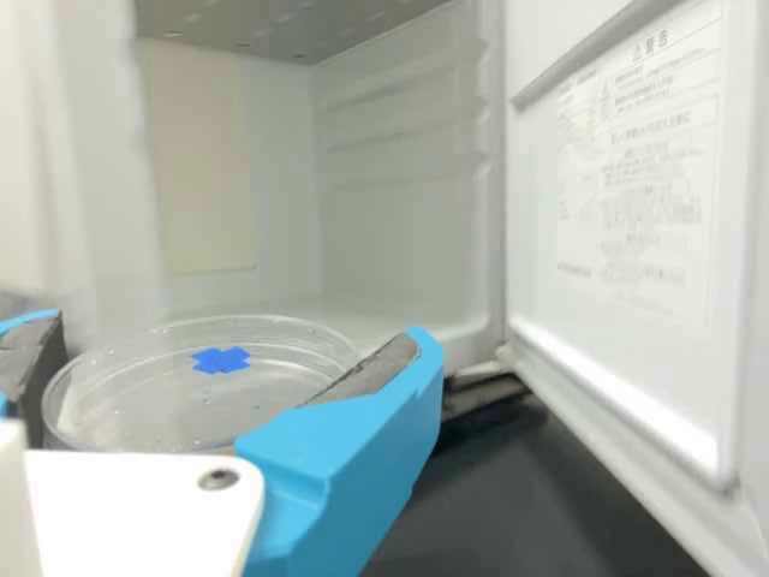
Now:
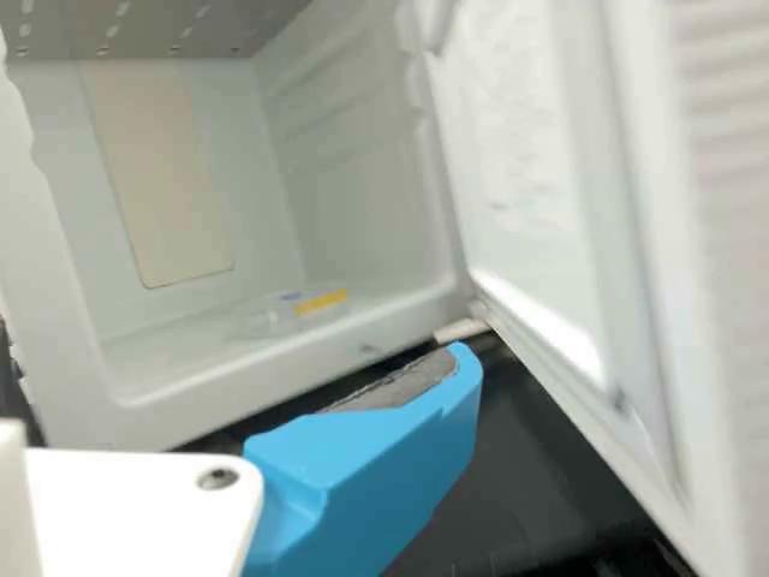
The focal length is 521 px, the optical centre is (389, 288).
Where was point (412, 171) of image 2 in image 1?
[463, 210]
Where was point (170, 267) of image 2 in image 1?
[192, 257]
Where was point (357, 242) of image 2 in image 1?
[386, 266]
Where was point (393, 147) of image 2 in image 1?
[447, 184]
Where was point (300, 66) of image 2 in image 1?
[363, 87]
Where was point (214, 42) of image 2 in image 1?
[283, 47]
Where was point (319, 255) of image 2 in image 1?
[340, 270]
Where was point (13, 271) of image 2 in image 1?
[96, 251]
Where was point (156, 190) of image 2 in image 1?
[195, 179]
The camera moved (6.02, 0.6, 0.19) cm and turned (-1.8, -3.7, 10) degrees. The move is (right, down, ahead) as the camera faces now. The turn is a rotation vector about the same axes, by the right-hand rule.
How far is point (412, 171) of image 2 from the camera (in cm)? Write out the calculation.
In image 1: (463, 210)
Lens distortion: small
Without the rotation = (463, 210) rotated by (1.8, 3.7, -10) degrees = (482, 178)
Shift in x = 482 - 412 = 70 px
Pixels from centre = 482 - 389 = 93 px
Depth = (focal length * move right - pixels from centre * move ahead) / shift = (521 * 6.02 - 93 * 0.19) / 70 = (3136.42 - 17.67) / 70 = 3118.75 / 70 = 44.6 cm
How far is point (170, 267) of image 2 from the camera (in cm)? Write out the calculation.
In image 1: (192, 257)
Lens distortion: small
Without the rotation = (192, 257) rotated by (1.8, 3.7, -10) degrees = (225, 273)
Shift in x = 225 - 170 = 55 px
Pixels from centre = 225 - 389 = -164 px
Depth = (focal length * move right - pixels from centre * move ahead) / shift = (521 * 6.02 - (-164) * 0.19) / 55 = (3136.42 - (-31.16)) / 55 = 3167.58 / 55 = 57.6 cm
